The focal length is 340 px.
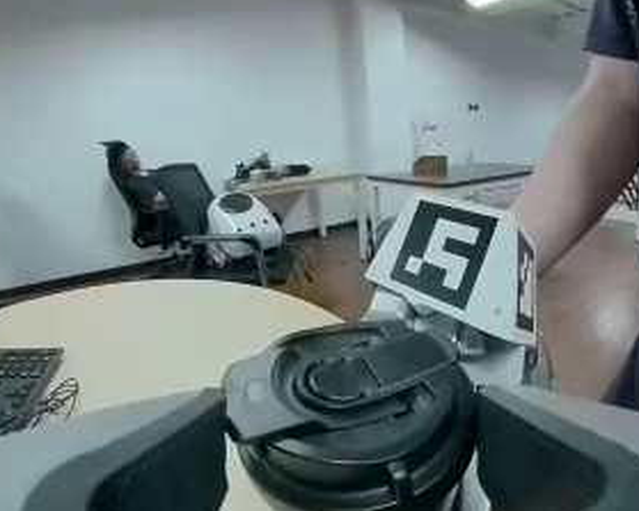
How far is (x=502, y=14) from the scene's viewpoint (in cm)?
384.1

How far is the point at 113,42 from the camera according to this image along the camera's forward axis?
2.368 metres

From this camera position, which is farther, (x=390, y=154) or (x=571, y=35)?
(x=571, y=35)

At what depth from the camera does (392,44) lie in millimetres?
3220

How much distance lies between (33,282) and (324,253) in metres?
2.657

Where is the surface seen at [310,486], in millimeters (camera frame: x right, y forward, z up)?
(-4, 94, -69)

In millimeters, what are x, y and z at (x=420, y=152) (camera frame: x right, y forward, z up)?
(1199, 3904, 1228)

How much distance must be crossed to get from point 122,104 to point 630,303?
4113 mm

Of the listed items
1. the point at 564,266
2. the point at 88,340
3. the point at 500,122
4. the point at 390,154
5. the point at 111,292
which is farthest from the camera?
the point at 500,122

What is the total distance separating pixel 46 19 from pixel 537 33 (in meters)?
6.270

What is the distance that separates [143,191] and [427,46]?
135.47 inches

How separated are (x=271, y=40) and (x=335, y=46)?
691mm

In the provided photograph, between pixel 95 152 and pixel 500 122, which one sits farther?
pixel 500 122

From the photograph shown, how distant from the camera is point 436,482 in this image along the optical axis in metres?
0.088

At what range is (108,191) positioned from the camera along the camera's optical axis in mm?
2731

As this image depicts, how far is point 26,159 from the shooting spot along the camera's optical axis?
7.720 ft

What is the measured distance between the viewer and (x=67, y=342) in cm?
51.4

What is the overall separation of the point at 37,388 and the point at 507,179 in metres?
2.330

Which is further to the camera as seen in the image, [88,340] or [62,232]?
[62,232]

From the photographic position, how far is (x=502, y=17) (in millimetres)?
3843

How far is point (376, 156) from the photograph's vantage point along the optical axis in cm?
352.4

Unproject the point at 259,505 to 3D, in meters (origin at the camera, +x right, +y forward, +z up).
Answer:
(-0.051, 0.256, -0.207)

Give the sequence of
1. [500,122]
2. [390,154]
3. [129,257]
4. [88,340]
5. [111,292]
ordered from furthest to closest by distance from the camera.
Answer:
[500,122] → [390,154] → [129,257] → [111,292] → [88,340]
